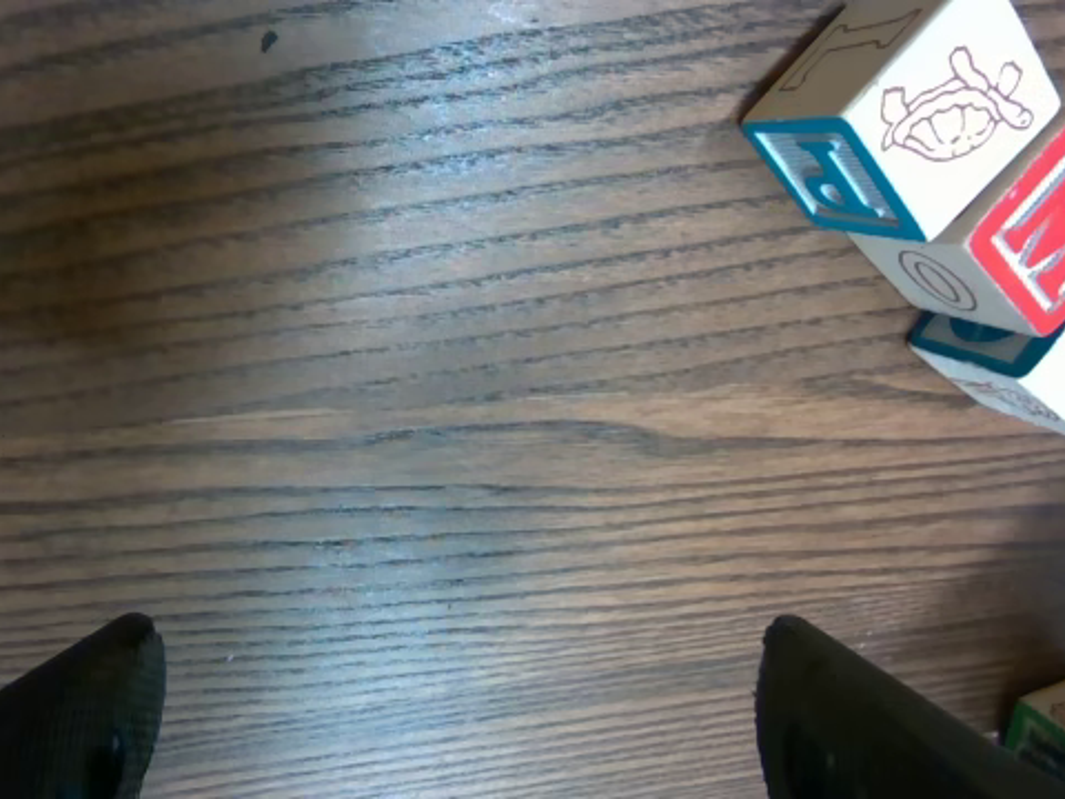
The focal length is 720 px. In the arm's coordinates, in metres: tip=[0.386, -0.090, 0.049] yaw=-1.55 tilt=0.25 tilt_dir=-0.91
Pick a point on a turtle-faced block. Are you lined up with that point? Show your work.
Turtle-faced block: at (913, 100)
Going straight down, the gripper lands at: (388, 482)
Gap right in the picture ≈ 0.081 m
Gap up in the picture ≈ 0.072 m
Picture right, in the arm's axes = (cos(yaw), sin(yaw)) = (cos(-1.55), sin(-1.55)) = (0.021, -1.000)
Picture up, in the arm's axes = (-sin(yaw), cos(yaw)) = (1.000, 0.021)
Move = gap right × picture right + gap up × picture up = 0.081 × (0.021, -1.000) + 0.072 × (1.000, 0.021) = (0.074, -0.079) m
Goal = tip + move = (0.386, -0.090) + (0.074, -0.079) = (0.460, -0.169) m
Length of the move = √(0.074² + (-0.079)²) = 0.108 m
Lined up (within 0.02 m)? 0.108 ≥ 0.02, so no
